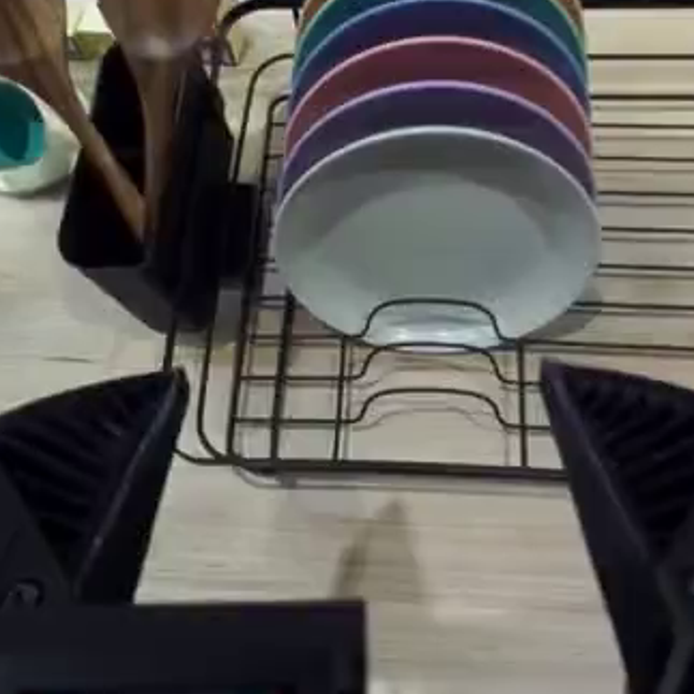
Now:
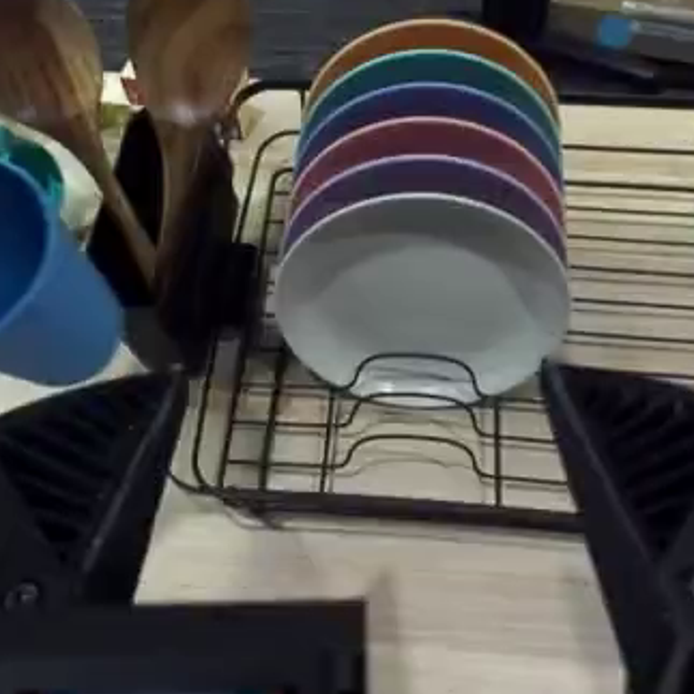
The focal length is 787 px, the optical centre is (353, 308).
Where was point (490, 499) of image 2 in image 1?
[514, 451]
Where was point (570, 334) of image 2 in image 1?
[601, 267]
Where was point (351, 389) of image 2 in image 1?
[363, 338]
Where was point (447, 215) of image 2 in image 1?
[459, 149]
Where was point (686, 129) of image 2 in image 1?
out of view
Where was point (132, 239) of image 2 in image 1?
[115, 188]
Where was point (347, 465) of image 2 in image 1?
[362, 417]
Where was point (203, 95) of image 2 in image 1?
[180, 23]
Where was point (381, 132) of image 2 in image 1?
[383, 56]
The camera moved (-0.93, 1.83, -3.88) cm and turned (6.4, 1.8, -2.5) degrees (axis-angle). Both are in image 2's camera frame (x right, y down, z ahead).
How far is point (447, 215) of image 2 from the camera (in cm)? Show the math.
In image 1: (459, 149)
Lens distortion: small
Without the rotation = (459, 149) rotated by (-6.4, -1.8, 2.5) degrees = (437, 243)
Parallax in y = 243 − 215 = 28 px
Pixels from centre = 243 − 308 = -65 px
Depth = (focal length × move down − pixels from centre × move ahead) ÷ parallax = (787 × 1.83 − (-65) × (-3.88)) ÷ 28 = (1440.21 − 252.2) ÷ 28 = 1188.01 ÷ 28 = 42.4 cm
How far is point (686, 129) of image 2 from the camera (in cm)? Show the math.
In image 1: out of view, so can't triangulate
Depth ≈ 65.2 cm
